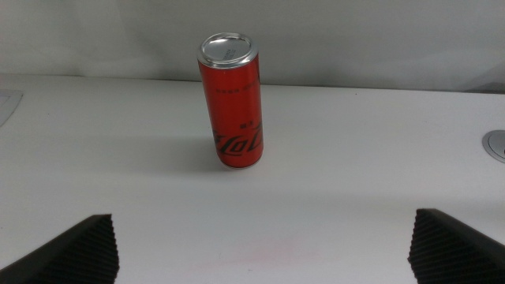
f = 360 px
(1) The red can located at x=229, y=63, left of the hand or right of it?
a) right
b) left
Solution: b
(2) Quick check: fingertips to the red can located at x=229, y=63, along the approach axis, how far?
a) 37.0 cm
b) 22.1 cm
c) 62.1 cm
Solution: b
